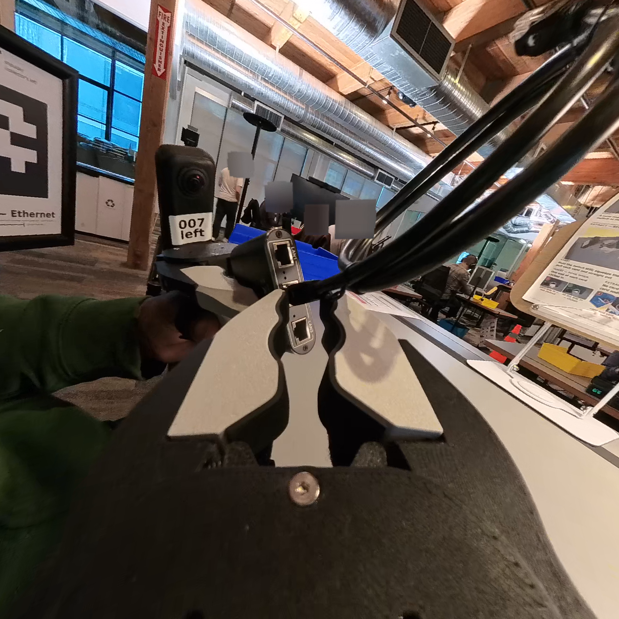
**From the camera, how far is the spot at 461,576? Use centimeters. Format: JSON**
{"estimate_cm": 4.0}

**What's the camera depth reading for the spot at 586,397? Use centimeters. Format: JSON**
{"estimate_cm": 126.6}

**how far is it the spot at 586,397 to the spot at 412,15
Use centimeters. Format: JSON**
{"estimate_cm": 297.9}

